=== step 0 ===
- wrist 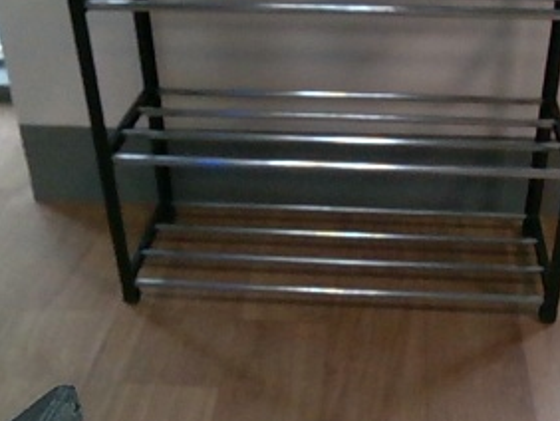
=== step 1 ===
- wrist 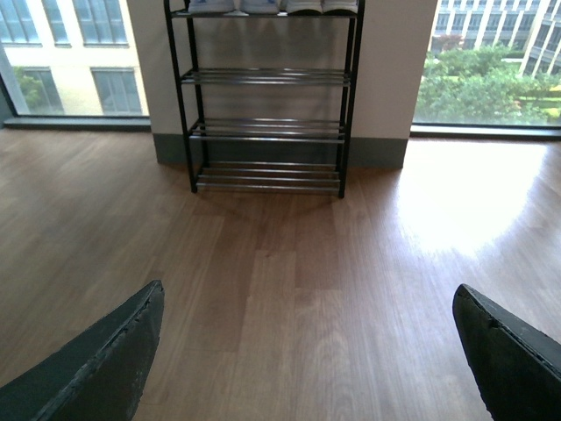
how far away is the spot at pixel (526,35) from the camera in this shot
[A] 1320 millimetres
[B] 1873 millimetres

A

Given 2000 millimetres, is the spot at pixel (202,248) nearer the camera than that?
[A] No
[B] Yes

B

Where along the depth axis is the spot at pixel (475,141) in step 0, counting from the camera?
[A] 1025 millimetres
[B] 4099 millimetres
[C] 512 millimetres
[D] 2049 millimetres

A

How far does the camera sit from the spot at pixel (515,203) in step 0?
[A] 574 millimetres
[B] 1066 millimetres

B

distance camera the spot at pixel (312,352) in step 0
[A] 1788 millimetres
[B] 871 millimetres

B

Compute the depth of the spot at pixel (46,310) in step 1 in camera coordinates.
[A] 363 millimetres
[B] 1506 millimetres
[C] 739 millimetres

C

